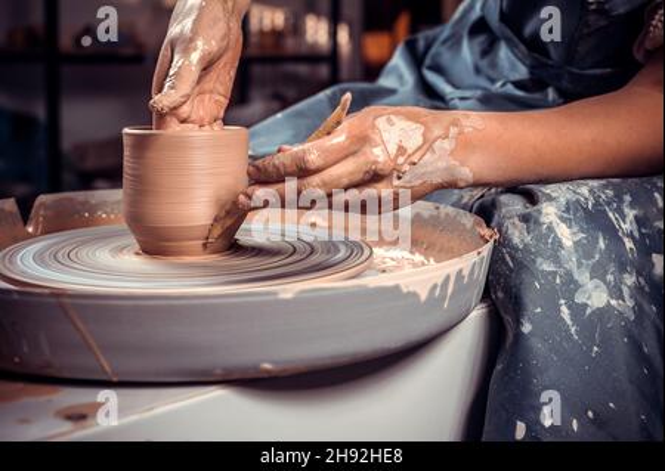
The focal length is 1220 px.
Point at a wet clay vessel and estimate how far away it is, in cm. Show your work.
Pixel: (182, 188)
Edges: (147, 253), (212, 130)
Apparent span = sqrt((212 - 147)**2 + (253 - 130)**2) = 139 px
True span ~ 11.0 cm
Depth = focal length * true span / apparent span = 1220 * 11.0 / 139 = 96.5 cm
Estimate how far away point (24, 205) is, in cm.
116.3
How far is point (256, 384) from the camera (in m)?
0.828
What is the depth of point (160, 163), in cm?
95.5
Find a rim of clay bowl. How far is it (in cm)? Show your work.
Pixel: (181, 132)
Edges: (123, 132), (247, 130)
Apparent span = sqrt((247 - 123)**2 + (132 - 130)**2) = 124 px
True span ~ 10.0 cm
Depth = focal length * true span / apparent span = 1220 * 10.0 / 124 = 98.4 cm
